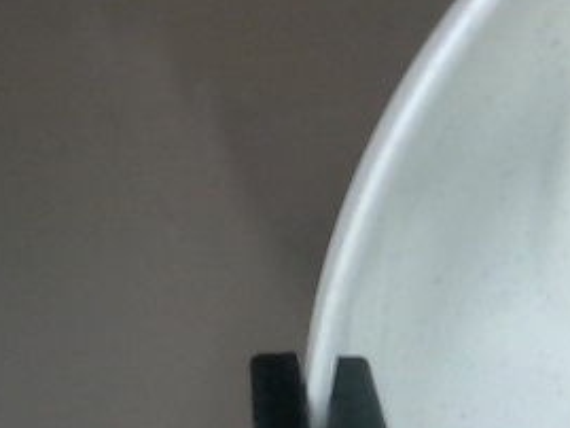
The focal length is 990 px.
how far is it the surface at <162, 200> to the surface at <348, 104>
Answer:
0.053 meters.
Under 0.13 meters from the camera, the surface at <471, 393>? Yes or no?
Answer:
No.
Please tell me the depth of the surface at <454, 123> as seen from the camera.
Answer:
0.174 meters.
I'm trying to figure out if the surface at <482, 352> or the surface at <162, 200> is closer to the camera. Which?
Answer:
The surface at <482, 352>.
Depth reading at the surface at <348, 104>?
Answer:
0.251 meters.
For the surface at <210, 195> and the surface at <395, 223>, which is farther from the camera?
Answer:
The surface at <210, 195>.
